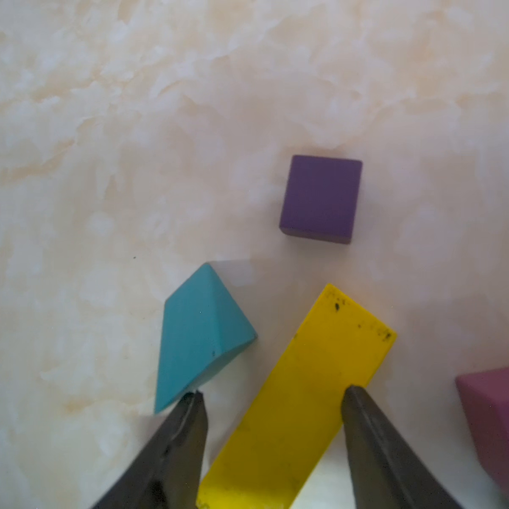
What's the distance from the claw tips to the purple cube near (325, 179), in inches? Just the number.
Answer: 3.2
What's the distance from the claw tips to the long yellow bar near (339, 345), in inches? Just the number.
Answer: 1.2
